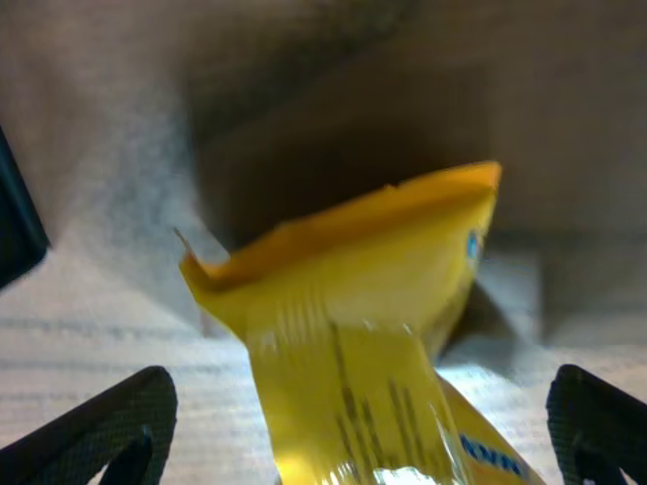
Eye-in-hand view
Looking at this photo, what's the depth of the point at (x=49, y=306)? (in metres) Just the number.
0.116

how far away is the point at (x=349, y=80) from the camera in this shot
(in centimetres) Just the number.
8.4

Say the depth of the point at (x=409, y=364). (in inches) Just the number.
2.7

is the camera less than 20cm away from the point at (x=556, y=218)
Yes.

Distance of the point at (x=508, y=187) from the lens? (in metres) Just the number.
0.089

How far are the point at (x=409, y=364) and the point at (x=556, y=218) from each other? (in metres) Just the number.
0.048

